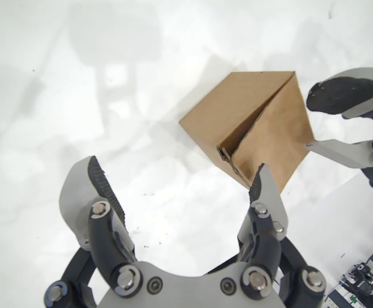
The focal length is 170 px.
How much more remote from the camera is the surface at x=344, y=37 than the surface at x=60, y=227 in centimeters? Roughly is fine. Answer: 4
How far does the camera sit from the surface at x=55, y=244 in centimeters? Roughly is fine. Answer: 19
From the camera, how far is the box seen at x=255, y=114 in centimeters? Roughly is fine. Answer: 12
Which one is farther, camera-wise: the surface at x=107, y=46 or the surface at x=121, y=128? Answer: surface at x=121, y=128
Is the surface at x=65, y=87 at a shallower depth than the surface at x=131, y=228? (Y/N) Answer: Y
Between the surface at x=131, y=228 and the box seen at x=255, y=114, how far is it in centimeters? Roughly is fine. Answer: 20
